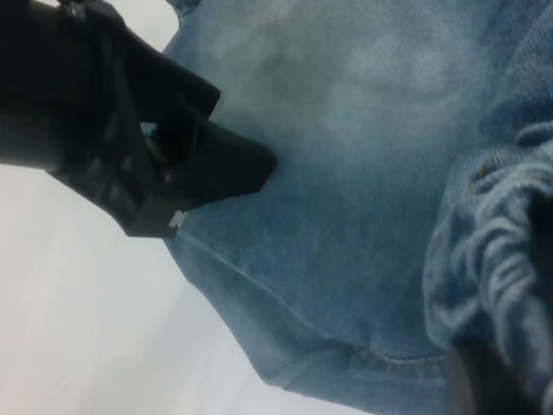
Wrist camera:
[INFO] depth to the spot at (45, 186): 57 cm
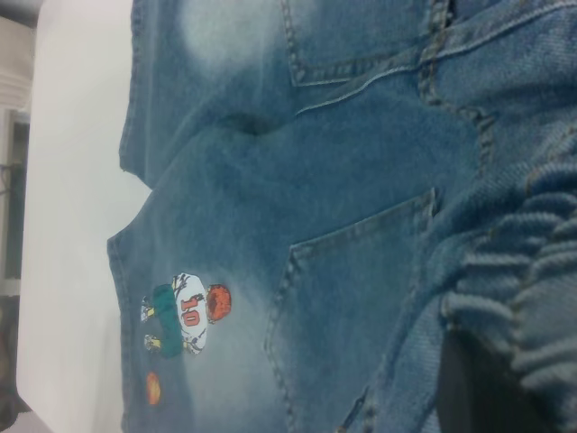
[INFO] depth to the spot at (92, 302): 62 cm
